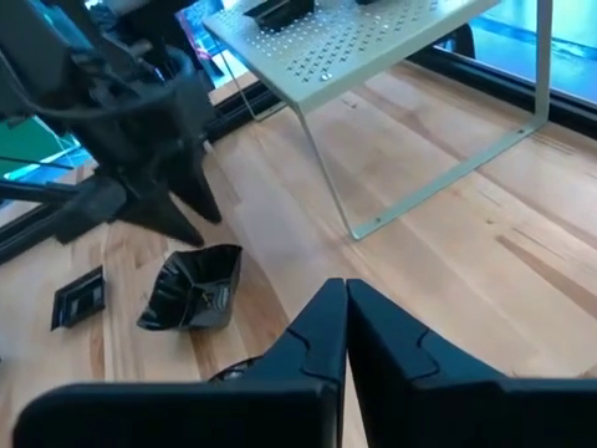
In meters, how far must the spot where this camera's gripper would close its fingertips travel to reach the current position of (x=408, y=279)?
0.235

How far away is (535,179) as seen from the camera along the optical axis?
34.8cm

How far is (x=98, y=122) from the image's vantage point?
0.288 meters

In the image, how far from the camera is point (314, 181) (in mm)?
462

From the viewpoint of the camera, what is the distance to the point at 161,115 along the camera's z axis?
293mm

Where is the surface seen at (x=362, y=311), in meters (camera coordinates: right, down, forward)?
(0.013, 0.018, 0.083)

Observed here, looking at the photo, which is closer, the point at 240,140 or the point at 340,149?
the point at 340,149

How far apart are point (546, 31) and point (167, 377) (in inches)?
17.29

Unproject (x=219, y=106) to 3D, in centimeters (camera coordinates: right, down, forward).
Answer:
(-12.7, -19.0, 65.2)

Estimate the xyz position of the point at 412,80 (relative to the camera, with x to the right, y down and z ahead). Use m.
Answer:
(0.153, -0.193, 0.533)

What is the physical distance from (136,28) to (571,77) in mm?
1791

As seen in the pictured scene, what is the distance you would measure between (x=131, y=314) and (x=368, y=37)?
0.347m

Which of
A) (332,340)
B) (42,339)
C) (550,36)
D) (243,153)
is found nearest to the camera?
(332,340)

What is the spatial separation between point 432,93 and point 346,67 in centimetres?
25.1

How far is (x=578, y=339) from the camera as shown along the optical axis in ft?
0.824

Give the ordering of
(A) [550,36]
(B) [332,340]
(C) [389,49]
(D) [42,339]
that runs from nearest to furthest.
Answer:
(B) [332,340]
(C) [389,49]
(A) [550,36]
(D) [42,339]

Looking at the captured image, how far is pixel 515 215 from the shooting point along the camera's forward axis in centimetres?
33.1

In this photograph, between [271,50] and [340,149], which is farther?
[340,149]

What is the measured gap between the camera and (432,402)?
4.9 centimetres

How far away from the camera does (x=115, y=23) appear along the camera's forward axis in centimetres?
91.8

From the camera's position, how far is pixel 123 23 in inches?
35.48

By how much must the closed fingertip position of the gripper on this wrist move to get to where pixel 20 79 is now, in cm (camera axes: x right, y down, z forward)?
(-16.6, -9.8, 11.4)

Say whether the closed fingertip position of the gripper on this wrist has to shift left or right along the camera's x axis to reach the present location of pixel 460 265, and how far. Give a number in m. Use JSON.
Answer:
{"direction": "right", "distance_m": 0.117}

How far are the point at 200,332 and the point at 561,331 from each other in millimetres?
287

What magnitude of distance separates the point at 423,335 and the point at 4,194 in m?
0.630

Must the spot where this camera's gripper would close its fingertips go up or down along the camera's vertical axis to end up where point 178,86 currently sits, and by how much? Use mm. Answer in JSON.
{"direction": "up", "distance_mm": 115}

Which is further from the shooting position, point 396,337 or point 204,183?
point 204,183
